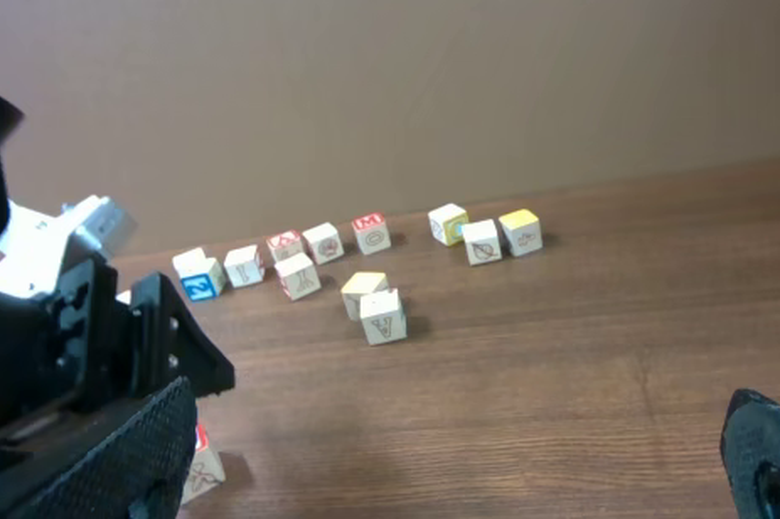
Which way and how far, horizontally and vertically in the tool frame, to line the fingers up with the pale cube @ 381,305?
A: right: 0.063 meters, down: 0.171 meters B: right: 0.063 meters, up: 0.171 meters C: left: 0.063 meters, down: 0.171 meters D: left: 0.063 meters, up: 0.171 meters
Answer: C: left: 0.063 meters, down: 0.171 meters
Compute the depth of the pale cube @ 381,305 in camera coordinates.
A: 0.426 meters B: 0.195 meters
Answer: A: 0.426 meters
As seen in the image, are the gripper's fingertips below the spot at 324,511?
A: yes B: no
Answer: B: no
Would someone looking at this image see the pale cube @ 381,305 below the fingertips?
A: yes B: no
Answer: B: no
